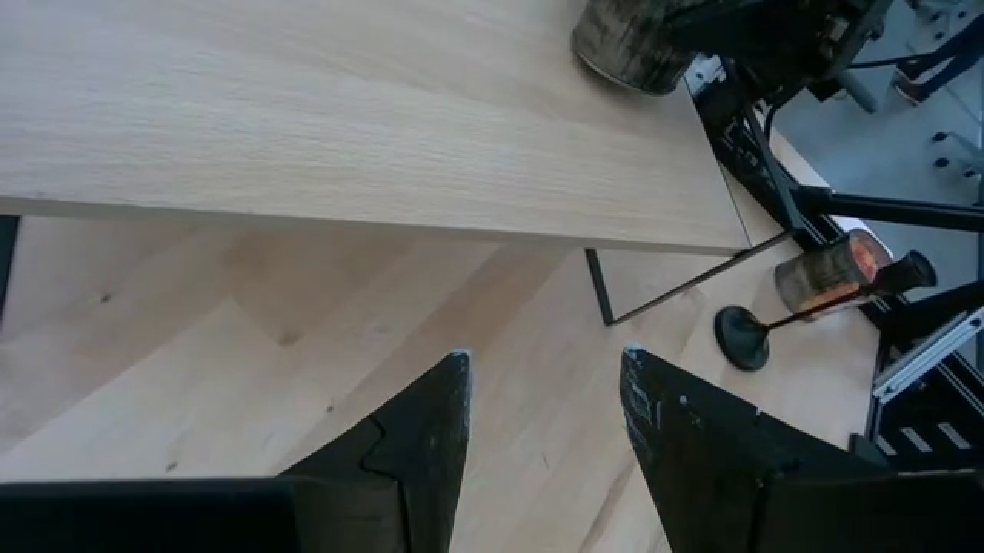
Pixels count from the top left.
**Question:** Robot, how far are your fingertips from the dark cylindrical can seen at (x=623, y=48) (centimeters)? Use a full sentence.
**Answer:** The dark cylindrical can seen at (x=623, y=48) sits 24.4 cm from the gripper's fingertips.

